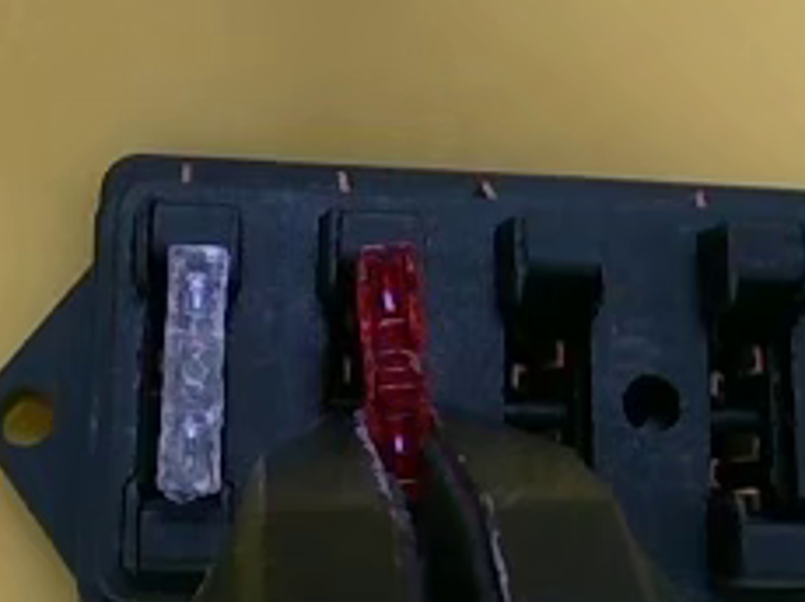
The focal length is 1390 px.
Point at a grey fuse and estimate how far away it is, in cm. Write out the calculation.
Pixel: (194, 341)
Edge pixels: (187, 502), (199, 247)
Size in the image = √((199 − 187)² + (502 − 247)²) = 255 px
True size ≈ 2.1 cm
Distance = focal length × true size / size in the image = 1390 × 2.1 / 255 = 11.4 cm
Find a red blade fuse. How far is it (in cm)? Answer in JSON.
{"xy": [390, 281], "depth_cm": 10.9}
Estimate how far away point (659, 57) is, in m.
0.146
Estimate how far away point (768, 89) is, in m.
0.147
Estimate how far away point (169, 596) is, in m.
0.115
